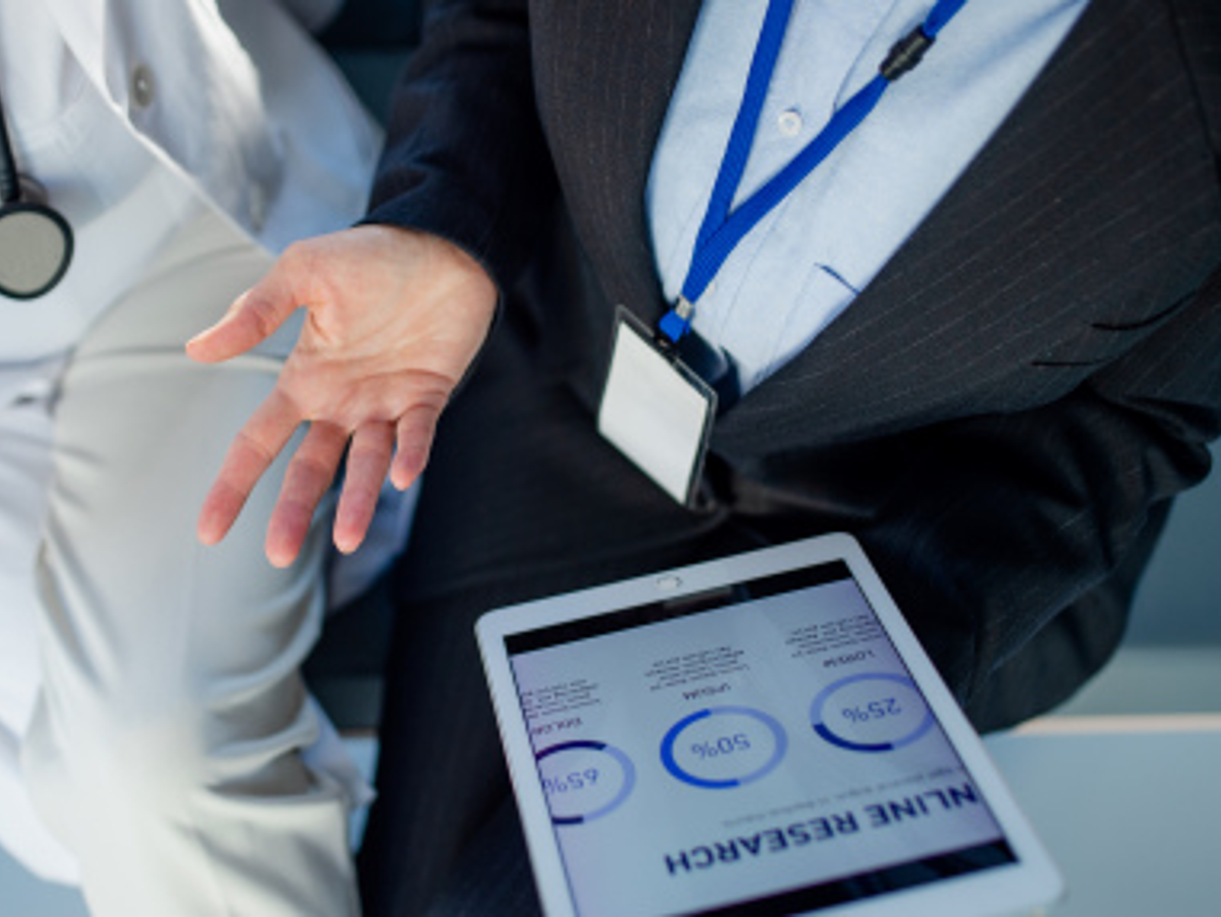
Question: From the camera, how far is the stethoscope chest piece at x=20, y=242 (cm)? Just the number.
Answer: 61.1

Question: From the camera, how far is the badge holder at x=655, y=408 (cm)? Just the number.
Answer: 63.0

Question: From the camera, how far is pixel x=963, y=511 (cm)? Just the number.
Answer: 59.1

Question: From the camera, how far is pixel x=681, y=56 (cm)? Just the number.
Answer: 53.1

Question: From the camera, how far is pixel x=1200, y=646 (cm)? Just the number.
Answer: 73.9

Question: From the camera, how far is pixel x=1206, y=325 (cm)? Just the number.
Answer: 51.9

